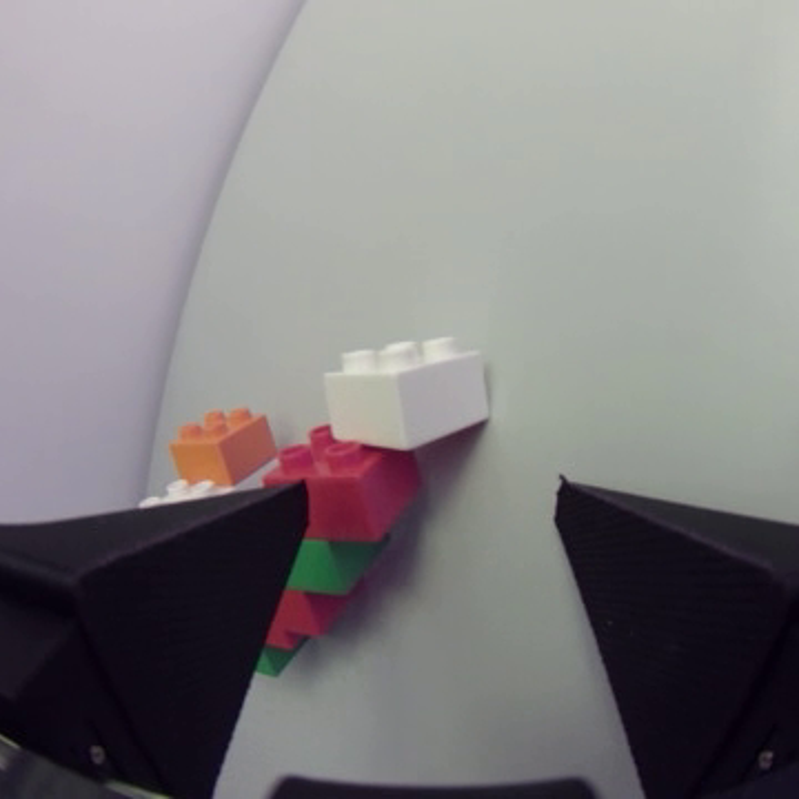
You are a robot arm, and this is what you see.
The horizontal direction the orange brick seen at (223,444) must move in the image to reach the white brick seen at (405,398) is right.
Camera depth of the orange brick seen at (223,444) relative to the white brick seen at (405,398): farther.
From the duplo seen at (325,500), the spot where the white brick seen at (405,398) is lies, in the camera's frame, 2 cm to the right, 3 cm up and 0 cm back.
